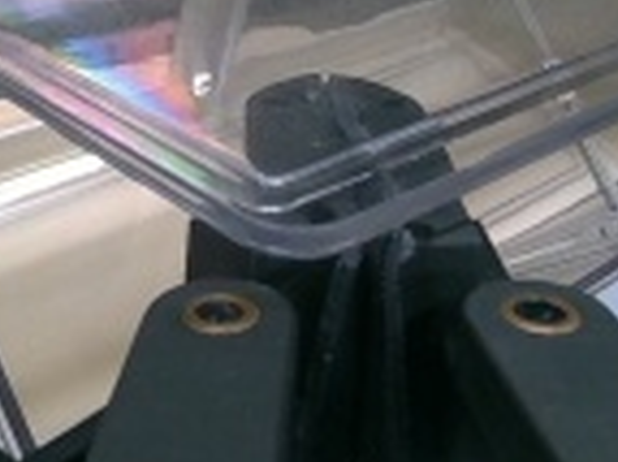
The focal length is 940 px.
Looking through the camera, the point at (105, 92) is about 0.089 m away.
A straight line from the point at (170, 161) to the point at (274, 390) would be 0.023 m long.
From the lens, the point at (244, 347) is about 0.073 m away.
